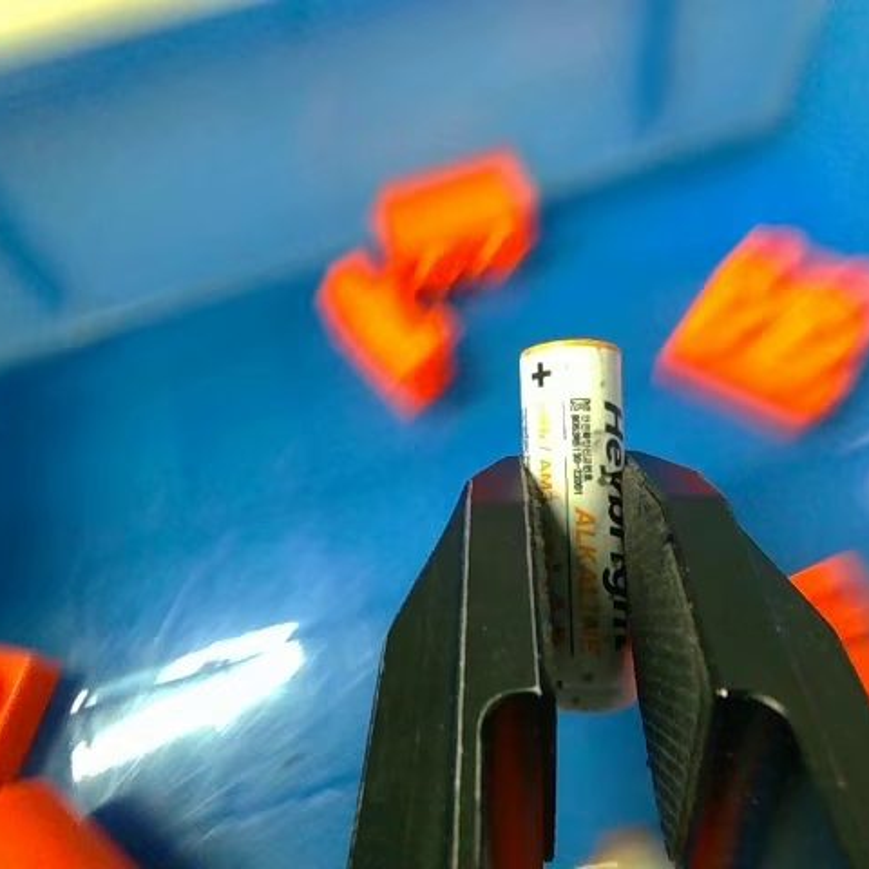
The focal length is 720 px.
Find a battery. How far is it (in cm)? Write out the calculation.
Location: (571, 379)
Opposite edges: (570, 341), (583, 710)
Apparent size = √((583 - 570)² + (710 - 341)²) = 369 px
Actual size ≈ 4.7 cm
Depth = focal length · actual size / apparent size = 720 · 4.7 / 369 = 9.2 cm
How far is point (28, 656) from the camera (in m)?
0.128
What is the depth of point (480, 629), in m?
0.065
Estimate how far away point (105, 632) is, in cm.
13.7
